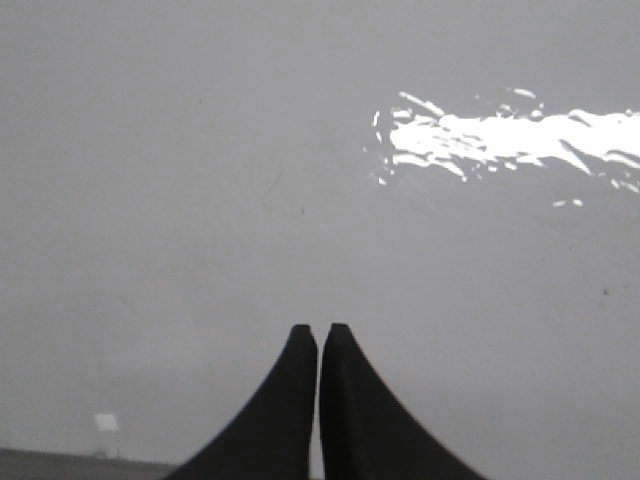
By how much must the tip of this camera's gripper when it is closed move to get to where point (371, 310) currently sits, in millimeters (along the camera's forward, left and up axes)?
(113, -24, -9)

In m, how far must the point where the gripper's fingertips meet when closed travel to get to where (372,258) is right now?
0.122

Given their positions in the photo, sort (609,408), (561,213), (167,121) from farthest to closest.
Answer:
(167,121), (561,213), (609,408)

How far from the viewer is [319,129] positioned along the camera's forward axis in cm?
25.1

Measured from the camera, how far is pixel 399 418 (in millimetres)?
76

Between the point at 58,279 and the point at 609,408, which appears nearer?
the point at 609,408

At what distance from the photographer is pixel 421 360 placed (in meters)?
0.222

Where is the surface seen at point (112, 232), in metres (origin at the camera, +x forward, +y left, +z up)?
(0.245, 0.103, -0.006)

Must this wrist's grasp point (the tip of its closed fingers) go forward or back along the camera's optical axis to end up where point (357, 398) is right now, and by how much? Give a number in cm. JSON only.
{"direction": "back", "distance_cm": 3.5}

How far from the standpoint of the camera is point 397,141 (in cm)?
24.7

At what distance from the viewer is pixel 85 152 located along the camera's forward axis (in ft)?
0.835

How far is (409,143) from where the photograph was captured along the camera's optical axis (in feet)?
0.808

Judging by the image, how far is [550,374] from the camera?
0.217 m

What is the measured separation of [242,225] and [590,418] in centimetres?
17.6

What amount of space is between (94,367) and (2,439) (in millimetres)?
51

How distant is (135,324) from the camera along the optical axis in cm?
23.4

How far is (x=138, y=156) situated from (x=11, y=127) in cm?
7.1

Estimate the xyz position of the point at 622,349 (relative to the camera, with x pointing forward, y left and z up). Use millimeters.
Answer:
(217, -131, -56)

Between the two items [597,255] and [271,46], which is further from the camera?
[271,46]

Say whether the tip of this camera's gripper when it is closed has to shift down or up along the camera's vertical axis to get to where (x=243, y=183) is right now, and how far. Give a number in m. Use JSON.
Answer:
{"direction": "up", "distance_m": 0.051}

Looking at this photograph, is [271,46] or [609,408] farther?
[271,46]

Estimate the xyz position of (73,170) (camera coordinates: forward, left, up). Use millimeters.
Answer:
(253, 126, 25)

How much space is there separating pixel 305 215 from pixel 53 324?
0.130 m

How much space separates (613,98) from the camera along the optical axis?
0.804 feet

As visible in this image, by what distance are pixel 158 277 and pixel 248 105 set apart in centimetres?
9.8

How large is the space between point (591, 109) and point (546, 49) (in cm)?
3.8

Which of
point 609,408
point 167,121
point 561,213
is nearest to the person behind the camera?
point 609,408
